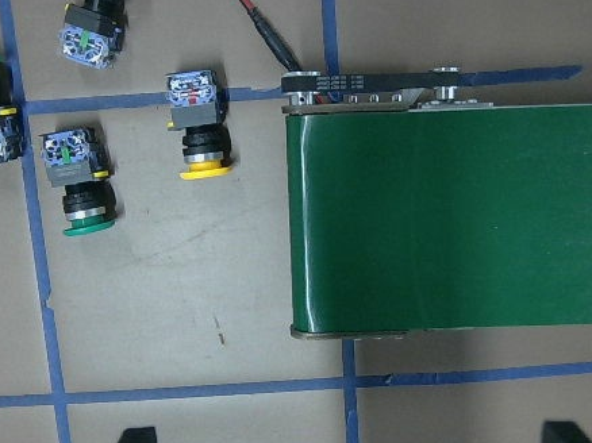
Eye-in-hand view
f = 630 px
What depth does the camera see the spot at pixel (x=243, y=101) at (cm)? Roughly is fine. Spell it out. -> Forty-eight centimetres.
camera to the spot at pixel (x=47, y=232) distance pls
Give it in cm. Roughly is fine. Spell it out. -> Fifty centimetres.
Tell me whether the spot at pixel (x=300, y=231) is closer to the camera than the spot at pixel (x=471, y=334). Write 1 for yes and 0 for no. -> 1
